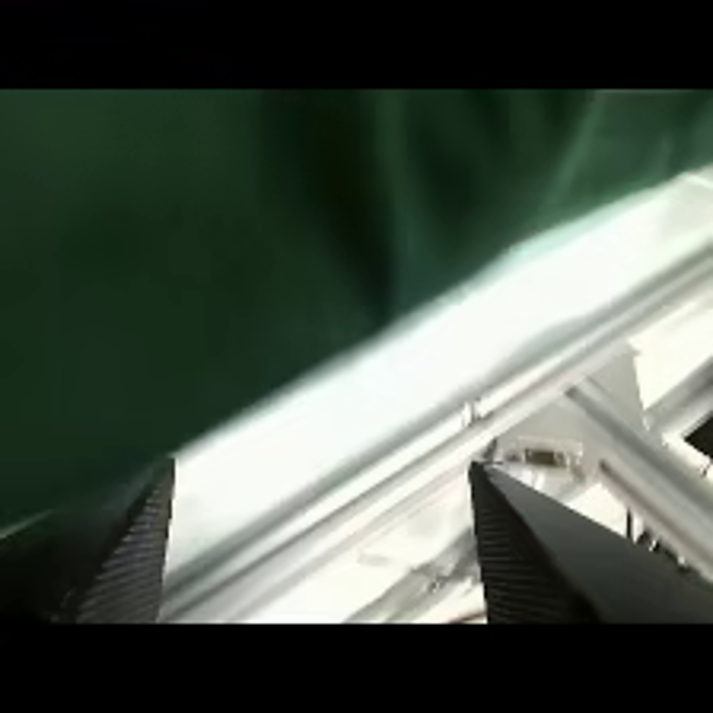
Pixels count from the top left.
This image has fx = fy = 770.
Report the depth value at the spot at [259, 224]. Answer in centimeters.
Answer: 16.6 centimeters
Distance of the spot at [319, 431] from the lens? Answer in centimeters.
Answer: 23.7 centimeters
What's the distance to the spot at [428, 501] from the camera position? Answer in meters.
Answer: 0.325 meters
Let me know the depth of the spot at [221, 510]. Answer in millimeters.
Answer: 230 millimeters
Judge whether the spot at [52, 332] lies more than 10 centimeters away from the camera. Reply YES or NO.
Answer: YES
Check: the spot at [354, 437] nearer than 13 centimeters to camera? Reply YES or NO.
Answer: NO
